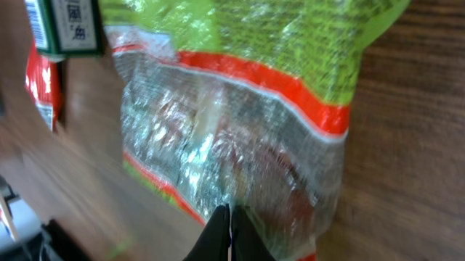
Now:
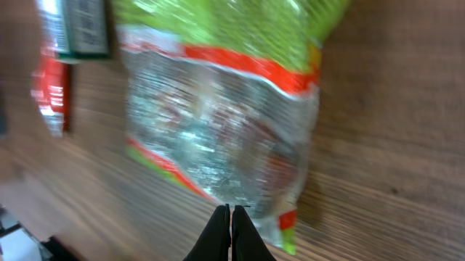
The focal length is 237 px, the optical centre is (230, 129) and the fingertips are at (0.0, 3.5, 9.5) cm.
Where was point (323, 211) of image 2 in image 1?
out of view
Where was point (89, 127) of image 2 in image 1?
[82, 124]
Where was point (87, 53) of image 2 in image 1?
[70, 49]
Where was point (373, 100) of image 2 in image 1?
[417, 157]
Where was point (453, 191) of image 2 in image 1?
out of view
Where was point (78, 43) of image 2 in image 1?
[60, 37]
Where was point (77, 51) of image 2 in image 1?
[58, 46]
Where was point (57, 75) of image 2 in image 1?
[47, 69]
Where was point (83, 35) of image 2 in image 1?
[67, 29]
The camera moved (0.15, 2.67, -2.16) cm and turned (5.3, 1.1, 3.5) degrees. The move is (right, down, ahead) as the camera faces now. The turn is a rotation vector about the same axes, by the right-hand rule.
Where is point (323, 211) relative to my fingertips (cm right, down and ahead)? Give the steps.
Match in image 1: out of view, so can't triangulate
Depth ≈ 13.0 cm
Right of the camera = (x − centre x) × depth ÷ focal length = (323 − 230) × 13.0 ÷ 237 = 5.1 cm
Down from the camera = (y − centre y) × depth ÷ focal length = (211 − 129) × 13.0 ÷ 237 = 4.5 cm
Offset = (right, down, depth) − fingertips = (5.1, 4.5, 13.0) − (0.0, 3.5, 9.5) = (5.1, 1.0, 3.5) cm
Would the fingertips close on that exact spot? no
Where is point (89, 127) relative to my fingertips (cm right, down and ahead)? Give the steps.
Match in image 1: (82, 124)
Lens distortion: small
With the camera's turn undone = (82, 124) rotated by (-5.3, -1.1, -3.5) degrees = (76, 155)
Disparity in y = 155 − 127 = 28 px
Pixels from centre = 155 − 129 = 26 px
Depth = (focal length × move down − pixels from centre × move ahead) ÷ disparity = (237 × 2.67 − 26 × (-2.16)) ÷ 28 = (632.79 − (-56.16)) ÷ 28 = 688.95 ÷ 28 = 24.6 cm
Right of the camera ≈ -14.8 cm
Down from the camera ≈ -0.2 cm
Offset = (right, down, depth) − fingertips = (-14.8, -0.2, 24.6) − (0.0, 3.5, 9.5) = (-14.8, -3.7, 15.1) cm
Would the fingertips close on that exact spot? no
